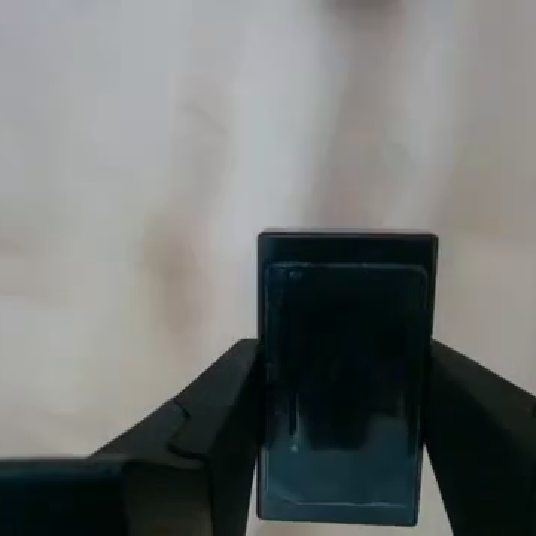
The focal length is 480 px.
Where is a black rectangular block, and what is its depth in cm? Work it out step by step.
Pixel: (344, 282)
Edge pixels: (265, 374), (424, 380)
Size in the image = √((424 - 265)² + (380 - 374)²) = 159 px
Real size ≈ 3.1 cm
Depth = focal length · real size / size in the image = 480 · 3.1 / 159 = 9.4 cm
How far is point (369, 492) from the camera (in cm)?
9.8
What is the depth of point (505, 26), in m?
0.169
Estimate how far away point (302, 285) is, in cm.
9.3
